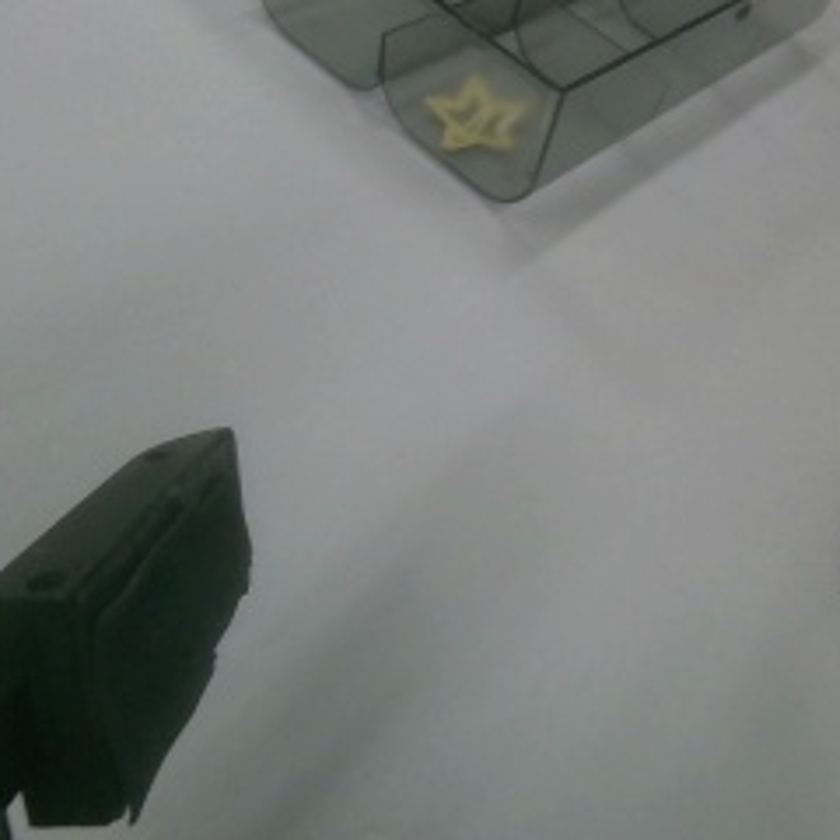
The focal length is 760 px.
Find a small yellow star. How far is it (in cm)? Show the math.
Position in the image: (481, 117)
Edges: (476, 75), (476, 145)
Apparent size = 145 − 75 = 70 px
Actual size ≈ 1.8 cm
Distance from the camera = focal length × actual size ÷ apparent size = 760 × 1.8 ÷ 70 = 19.5 cm
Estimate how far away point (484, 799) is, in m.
0.138
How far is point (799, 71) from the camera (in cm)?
29.5
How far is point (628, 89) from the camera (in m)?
0.209
